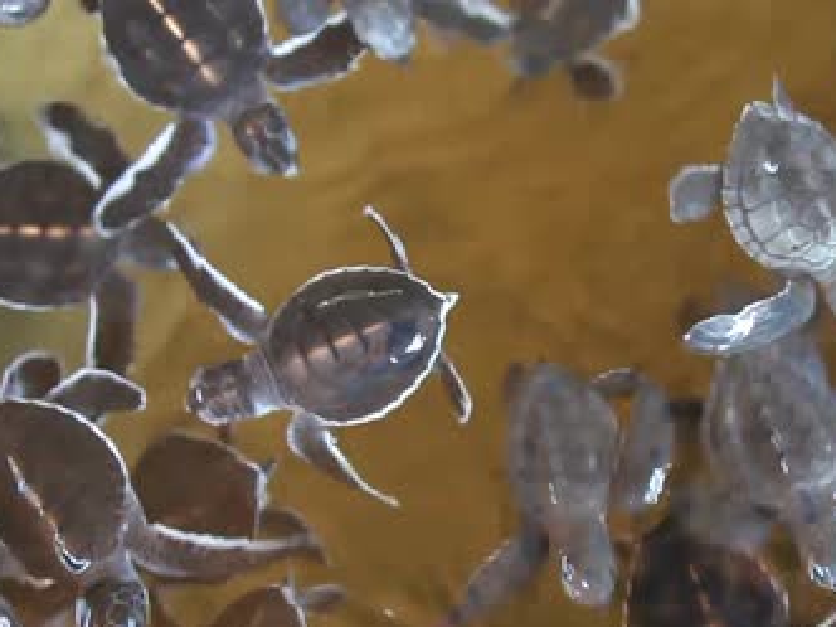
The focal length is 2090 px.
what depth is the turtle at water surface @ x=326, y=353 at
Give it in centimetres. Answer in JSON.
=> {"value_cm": 51.2}
